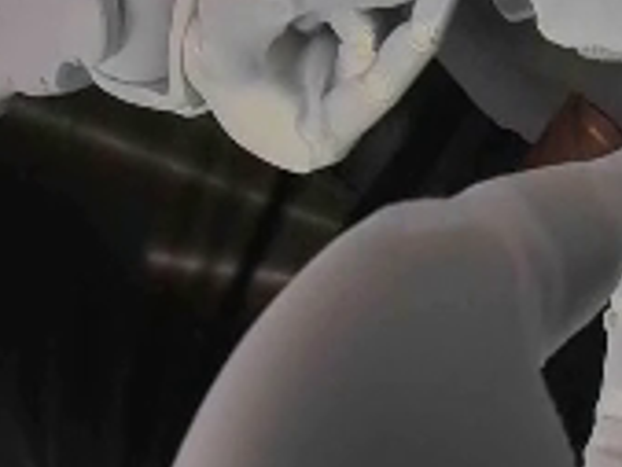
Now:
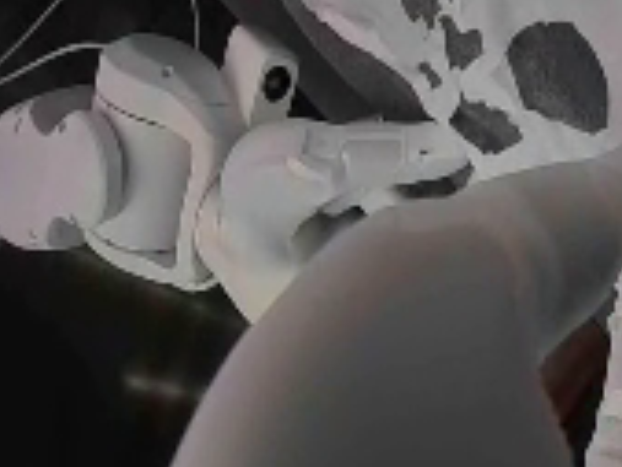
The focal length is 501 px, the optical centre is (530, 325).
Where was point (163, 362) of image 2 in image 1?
[183, 233]
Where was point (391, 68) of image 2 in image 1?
out of view
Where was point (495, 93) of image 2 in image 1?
out of view
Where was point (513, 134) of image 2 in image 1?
out of view
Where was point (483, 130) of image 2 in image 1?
out of view
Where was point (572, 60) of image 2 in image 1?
out of view
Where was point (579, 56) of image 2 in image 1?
out of view
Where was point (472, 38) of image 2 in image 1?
out of view
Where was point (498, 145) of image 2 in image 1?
out of view
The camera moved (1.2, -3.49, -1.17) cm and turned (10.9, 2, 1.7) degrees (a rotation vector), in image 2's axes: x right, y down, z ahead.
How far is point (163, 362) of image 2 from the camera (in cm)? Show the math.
Same point in image 1: (183, 233)
Lens distortion: too large to triangulate
Estimated depth ≈ 103.6 cm
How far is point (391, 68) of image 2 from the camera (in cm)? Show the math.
Same point in image 1: out of view, so can't triangulate
Estimated depth ≈ 23.1 cm
